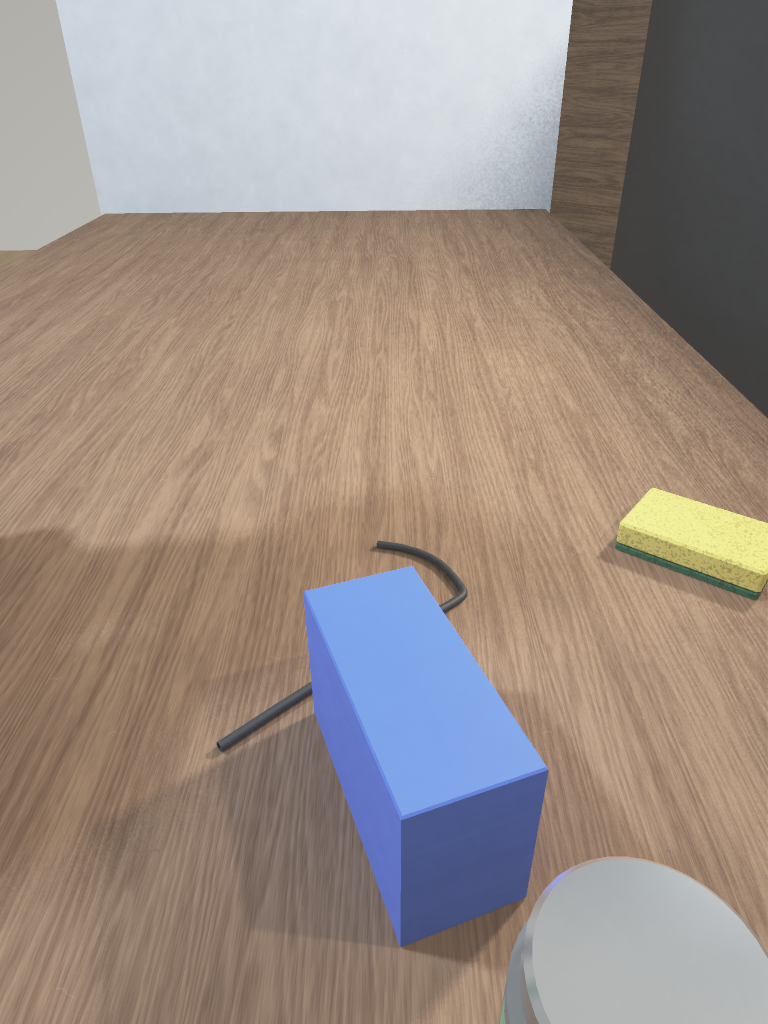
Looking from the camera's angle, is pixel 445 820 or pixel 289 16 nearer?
pixel 445 820

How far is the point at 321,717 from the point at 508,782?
0.497 ft

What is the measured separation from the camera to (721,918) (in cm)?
18.2

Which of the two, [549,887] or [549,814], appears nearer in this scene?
[549,887]

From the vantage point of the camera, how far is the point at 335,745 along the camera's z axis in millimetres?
370

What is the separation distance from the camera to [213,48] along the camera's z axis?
5.447 ft

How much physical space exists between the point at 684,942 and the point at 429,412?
643 millimetres

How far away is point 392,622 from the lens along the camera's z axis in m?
0.35

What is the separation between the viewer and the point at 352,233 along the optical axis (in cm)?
160.5

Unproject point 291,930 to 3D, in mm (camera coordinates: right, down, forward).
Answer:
(-42, 188, 316)

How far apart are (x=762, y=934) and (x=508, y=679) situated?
178 millimetres

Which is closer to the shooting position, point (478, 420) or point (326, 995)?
point (326, 995)

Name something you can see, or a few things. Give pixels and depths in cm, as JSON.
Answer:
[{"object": "sponge", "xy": [698, 541], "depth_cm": 52.3}]

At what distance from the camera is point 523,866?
0.31 meters

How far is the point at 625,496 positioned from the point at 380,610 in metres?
0.35

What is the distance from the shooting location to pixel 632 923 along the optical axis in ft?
0.59

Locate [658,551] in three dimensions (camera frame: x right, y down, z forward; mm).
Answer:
(209, 30, 535)

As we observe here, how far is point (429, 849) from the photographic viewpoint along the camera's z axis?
276 millimetres
